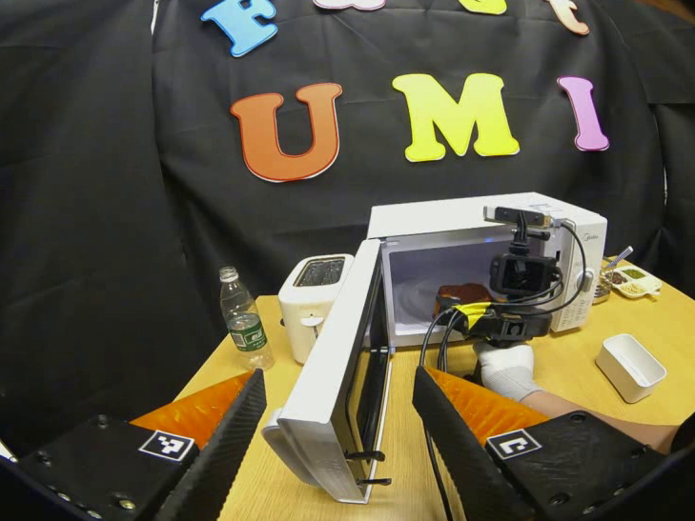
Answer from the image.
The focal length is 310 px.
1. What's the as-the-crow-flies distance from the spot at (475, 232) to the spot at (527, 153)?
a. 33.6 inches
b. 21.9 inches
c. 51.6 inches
b.
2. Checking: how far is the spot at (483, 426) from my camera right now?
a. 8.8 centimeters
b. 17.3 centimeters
a.
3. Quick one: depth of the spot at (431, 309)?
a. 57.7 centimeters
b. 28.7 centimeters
a.
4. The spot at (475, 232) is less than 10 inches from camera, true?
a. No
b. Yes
a.
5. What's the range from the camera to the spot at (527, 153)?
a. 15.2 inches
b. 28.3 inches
b.
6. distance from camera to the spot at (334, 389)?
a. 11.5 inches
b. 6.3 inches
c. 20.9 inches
b.
